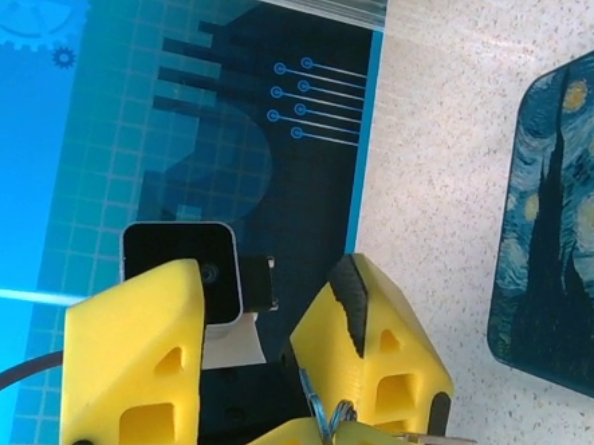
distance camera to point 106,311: 10.9 cm.
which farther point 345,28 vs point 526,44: Point 345,28.
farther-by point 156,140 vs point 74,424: 65.5 cm.
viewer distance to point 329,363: 13.4 cm.
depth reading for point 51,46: 73.6 cm.
